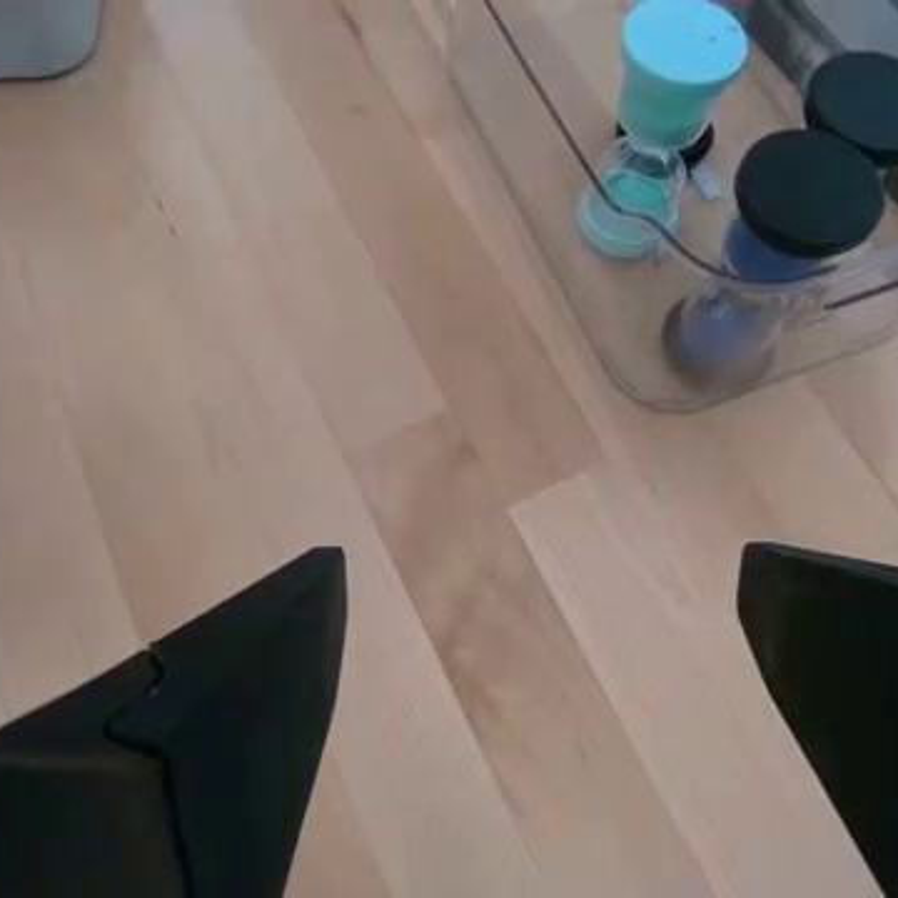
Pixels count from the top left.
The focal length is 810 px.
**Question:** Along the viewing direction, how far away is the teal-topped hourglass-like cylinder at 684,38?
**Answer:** It's 28.0 cm away.

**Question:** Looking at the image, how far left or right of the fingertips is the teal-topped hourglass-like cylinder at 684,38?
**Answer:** Approximately 6.1 cm right.

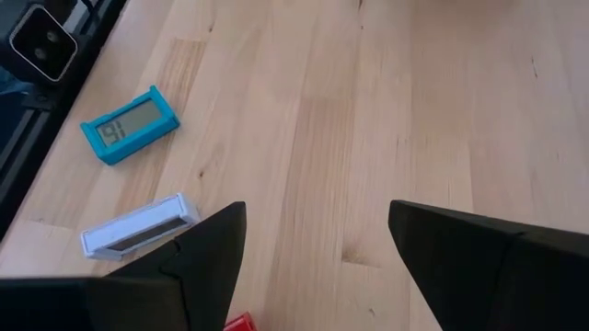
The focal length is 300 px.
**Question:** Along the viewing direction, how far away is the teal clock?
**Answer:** It's 22.7 cm away.

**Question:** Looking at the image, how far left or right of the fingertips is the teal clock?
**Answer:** Approximately 13.7 cm left.

